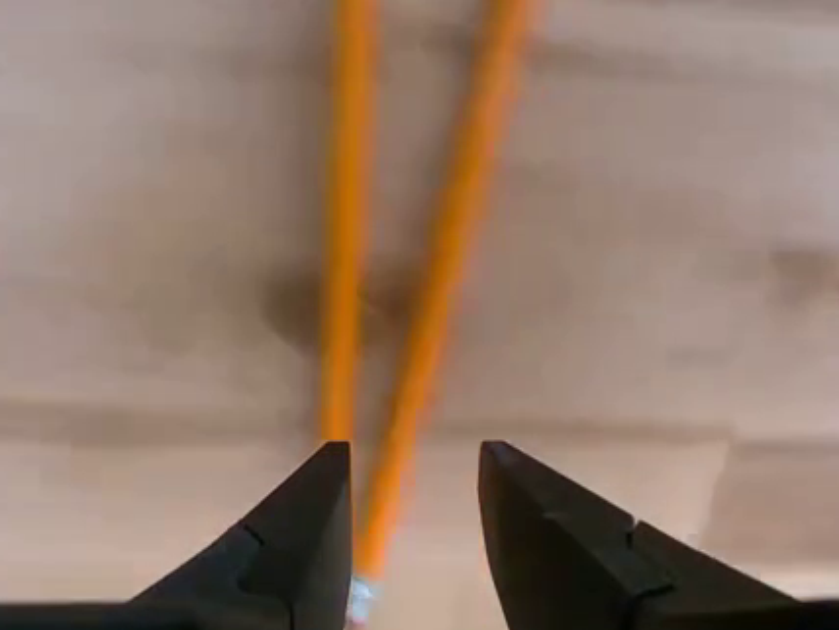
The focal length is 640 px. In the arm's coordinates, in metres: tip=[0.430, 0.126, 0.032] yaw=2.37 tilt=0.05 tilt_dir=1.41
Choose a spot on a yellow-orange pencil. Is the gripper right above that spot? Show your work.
Yellow-orange pencil: pixel (463, 193)
Where the gripper would land: (408, 378)
Gap right in the picture ≈ 0.010 m
Gap up in the picture ≈ 0.040 m
Picture right, in the arm's axes = (cos(yaw), sin(yaw)) = (cos(2.37), sin(2.37)) = (-0.717, 0.697)
Picture up, in the arm's axes = (-sin(yaw), cos(yaw)) = (-0.697, -0.717)
Move = gap right * picture right + gap up * picture up = 0.010 * (-0.717, 0.697) + 0.040 * (-0.697, -0.717) = (-0.035, -0.022) m
New position = tip + move = (0.430, 0.126) + (-0.035, -0.022) = (0.395, 0.104) m
Length of the move = sqrt((-0.035)^2 + (-0.022)^2) = 0.041 m
Lined up (within 0.02 m)? 0.041 >= 0.02, so no
